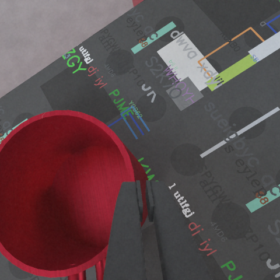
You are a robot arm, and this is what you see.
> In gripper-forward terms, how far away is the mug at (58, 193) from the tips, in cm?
8.4 cm or so.
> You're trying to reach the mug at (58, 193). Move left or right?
Easy: left.
